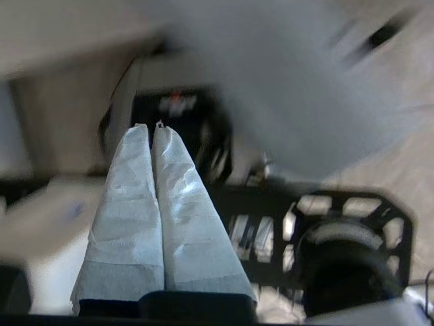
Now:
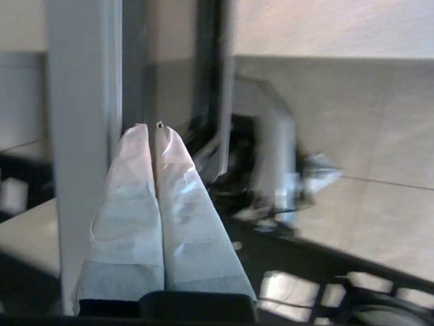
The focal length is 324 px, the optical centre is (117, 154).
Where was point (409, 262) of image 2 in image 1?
[400, 182]
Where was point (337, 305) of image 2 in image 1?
[291, 231]
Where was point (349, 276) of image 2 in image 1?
[296, 202]
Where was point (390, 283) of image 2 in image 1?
[329, 198]
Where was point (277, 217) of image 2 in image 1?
[264, 171]
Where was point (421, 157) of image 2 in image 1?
[381, 80]
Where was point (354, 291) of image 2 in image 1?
[302, 214]
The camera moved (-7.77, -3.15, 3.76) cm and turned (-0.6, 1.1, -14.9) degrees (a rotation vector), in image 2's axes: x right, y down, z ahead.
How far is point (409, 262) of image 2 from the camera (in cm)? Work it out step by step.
Match in image 1: (400, 182)
Lens distortion: too large to triangulate
Depth ≈ 95.6 cm
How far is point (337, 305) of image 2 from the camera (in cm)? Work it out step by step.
Match in image 1: (291, 231)
Lens distortion: small
With the camera's turn undone = (291, 231) rotated by (0.6, -1.1, 14.9) degrees = (258, 268)
Shift in x = 258 - 337 = -79 px
Pixels from centre = 258 - 117 = 141 px
Depth = (focal length · move right - pixels from centre · move ahead) / shift = (324 · (-7.77) - 141 · 3.76) / (-79) = (-2517.48 - 530.16) / (-79) = -3047.64 / (-79) = 38.6 cm
